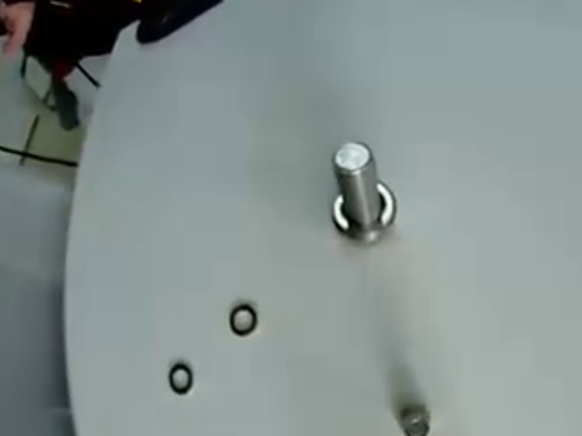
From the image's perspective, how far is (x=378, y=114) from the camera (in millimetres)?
257

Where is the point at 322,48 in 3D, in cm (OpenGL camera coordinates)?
(1.7, 14.3, -30.6)

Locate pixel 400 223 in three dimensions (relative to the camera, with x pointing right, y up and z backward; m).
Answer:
(0.062, -0.003, -0.214)

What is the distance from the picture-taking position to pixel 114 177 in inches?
12.09

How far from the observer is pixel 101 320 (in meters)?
0.249

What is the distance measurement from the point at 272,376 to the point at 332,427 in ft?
0.139

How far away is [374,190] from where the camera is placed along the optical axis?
0.180 meters

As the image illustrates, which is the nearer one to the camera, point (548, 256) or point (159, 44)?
point (548, 256)

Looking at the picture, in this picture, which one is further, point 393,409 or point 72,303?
point 72,303

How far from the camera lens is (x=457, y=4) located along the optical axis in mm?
304

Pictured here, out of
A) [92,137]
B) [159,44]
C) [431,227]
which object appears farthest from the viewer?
[159,44]

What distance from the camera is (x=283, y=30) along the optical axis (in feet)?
1.097

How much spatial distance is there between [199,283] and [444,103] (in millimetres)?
200

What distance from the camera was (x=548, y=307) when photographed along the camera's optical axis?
0.554 feet

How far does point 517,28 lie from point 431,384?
1.001 ft

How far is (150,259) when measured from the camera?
25.5cm

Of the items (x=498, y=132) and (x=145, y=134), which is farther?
(x=145, y=134)

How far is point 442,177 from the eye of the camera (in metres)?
0.221

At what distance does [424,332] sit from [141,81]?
35.4 cm

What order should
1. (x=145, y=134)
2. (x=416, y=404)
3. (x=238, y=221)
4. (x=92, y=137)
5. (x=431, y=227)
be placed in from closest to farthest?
1. (x=416, y=404)
2. (x=431, y=227)
3. (x=238, y=221)
4. (x=145, y=134)
5. (x=92, y=137)

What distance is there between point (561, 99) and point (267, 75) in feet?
0.746

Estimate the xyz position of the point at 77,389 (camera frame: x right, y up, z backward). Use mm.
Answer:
(-164, -108, -233)

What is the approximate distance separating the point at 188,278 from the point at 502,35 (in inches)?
12.11
